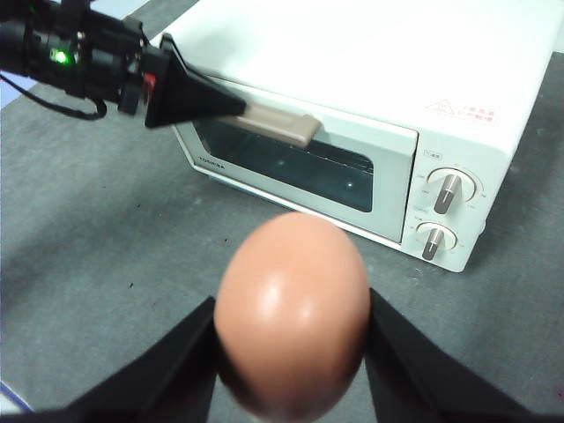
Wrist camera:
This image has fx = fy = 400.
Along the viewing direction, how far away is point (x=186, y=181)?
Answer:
22.3 inches
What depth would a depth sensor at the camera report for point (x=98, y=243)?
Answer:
20.4 inches
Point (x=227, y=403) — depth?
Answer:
15.2 inches
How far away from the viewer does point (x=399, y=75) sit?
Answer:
12.9 inches
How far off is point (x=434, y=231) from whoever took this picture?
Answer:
14.3 inches
